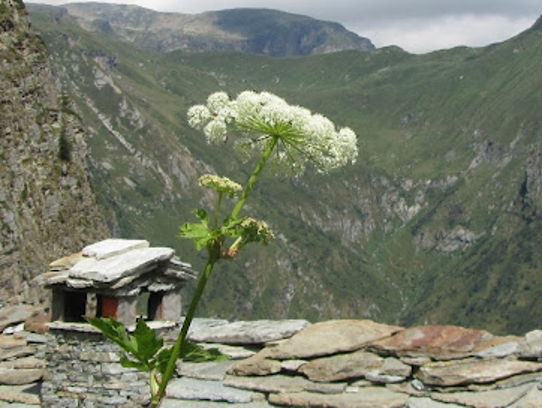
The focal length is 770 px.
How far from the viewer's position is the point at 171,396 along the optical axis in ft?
36.2

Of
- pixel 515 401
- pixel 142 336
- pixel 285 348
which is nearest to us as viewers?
pixel 142 336

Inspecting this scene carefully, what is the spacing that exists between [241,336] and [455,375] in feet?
12.1

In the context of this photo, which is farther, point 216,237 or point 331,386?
point 331,386

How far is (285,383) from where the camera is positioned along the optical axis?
1074cm

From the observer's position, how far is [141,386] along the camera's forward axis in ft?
37.3

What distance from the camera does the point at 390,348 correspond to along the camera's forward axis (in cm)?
1061

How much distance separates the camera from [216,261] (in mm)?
5028

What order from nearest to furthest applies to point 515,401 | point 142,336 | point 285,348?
point 142,336
point 515,401
point 285,348

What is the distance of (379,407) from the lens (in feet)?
31.7

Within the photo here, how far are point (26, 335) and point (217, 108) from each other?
888 centimetres

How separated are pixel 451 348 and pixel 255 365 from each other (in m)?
2.79

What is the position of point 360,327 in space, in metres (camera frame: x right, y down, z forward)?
(1.31, 1.80, 11.34)

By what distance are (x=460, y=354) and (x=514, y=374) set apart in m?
0.79

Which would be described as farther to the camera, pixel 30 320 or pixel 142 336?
pixel 30 320

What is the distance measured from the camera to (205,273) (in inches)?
192

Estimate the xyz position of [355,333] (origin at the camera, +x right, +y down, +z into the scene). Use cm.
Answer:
(122, 186, 1119)

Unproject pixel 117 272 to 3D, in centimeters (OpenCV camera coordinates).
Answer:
(-223, 99, 1154)

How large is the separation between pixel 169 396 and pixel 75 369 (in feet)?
4.83

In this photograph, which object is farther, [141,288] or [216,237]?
[141,288]

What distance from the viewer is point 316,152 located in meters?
6.38

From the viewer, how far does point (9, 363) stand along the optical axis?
13426 mm

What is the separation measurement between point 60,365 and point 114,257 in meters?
1.81
